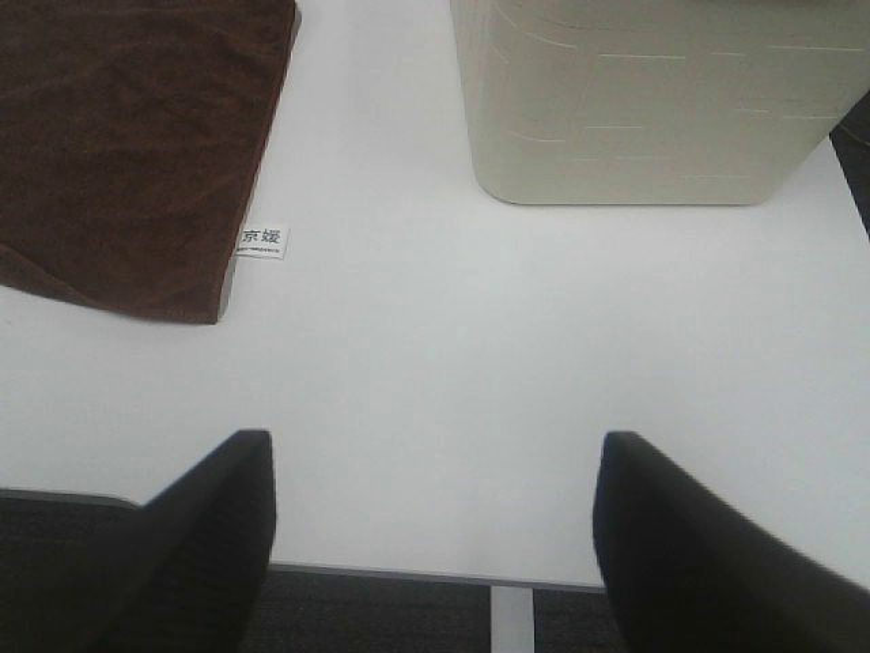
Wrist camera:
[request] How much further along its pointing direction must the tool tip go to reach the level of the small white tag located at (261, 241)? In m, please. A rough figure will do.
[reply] roughly 0.33 meters
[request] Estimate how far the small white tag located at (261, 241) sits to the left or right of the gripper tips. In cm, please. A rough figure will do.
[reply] left: 11 centimeters
